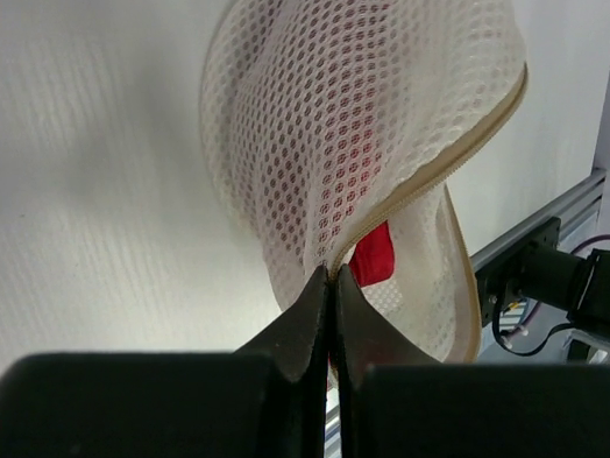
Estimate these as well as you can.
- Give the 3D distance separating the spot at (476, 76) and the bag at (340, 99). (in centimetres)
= 4.6
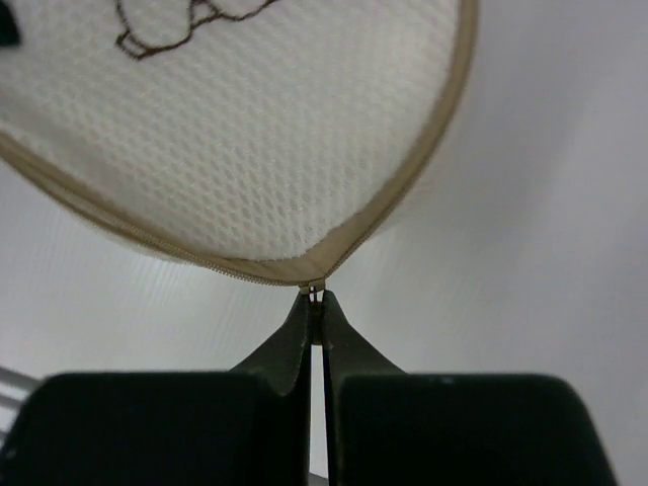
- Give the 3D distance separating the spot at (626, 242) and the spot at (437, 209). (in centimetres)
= 13.4
